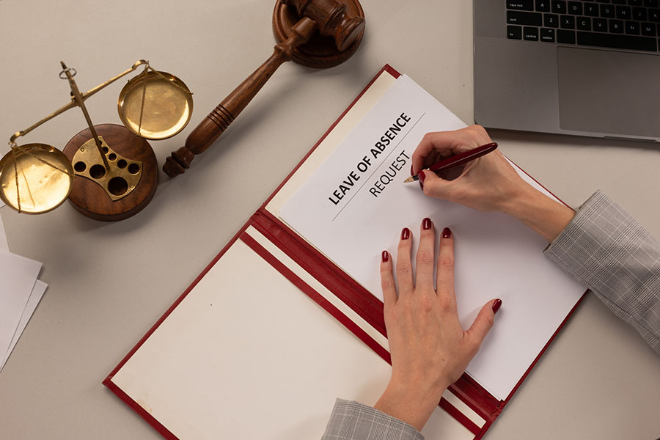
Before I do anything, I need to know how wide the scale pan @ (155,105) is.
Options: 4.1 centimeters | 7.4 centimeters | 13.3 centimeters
7.4 centimeters
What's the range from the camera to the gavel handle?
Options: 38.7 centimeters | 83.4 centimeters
83.4 centimeters
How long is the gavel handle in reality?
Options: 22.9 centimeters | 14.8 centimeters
22.9 centimeters
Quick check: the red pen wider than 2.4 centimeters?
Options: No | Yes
No
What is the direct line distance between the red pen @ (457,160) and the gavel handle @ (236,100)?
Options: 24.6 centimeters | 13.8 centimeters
24.6 centimeters
